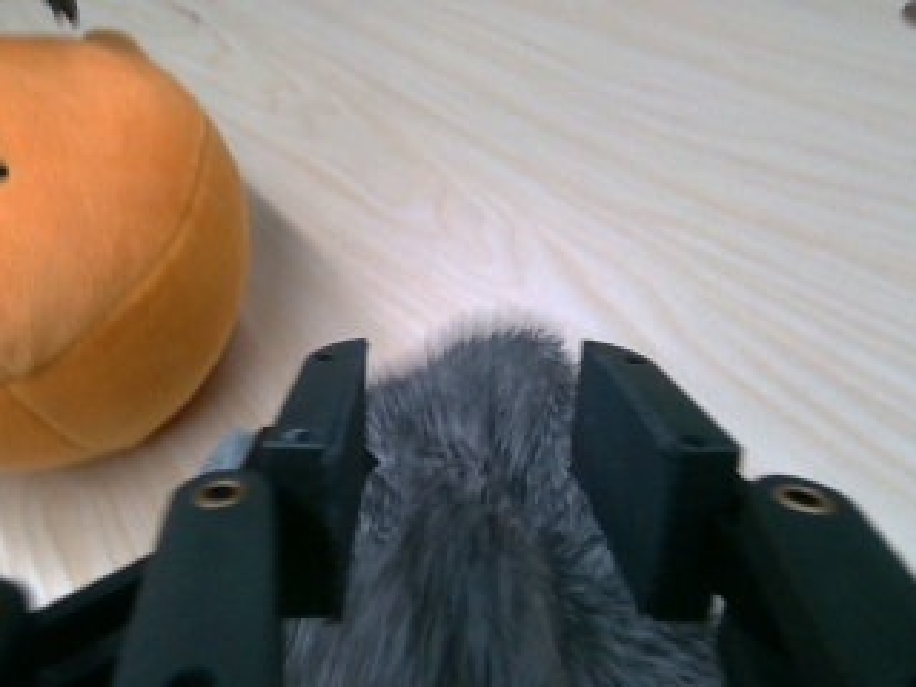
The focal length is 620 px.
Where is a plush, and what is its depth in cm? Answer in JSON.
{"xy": [27, 207], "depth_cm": 13.4}
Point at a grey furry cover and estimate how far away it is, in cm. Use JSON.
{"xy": [450, 439], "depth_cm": 14.2}
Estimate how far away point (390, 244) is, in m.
0.242
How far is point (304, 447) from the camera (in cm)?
7.1
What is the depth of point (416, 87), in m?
0.318
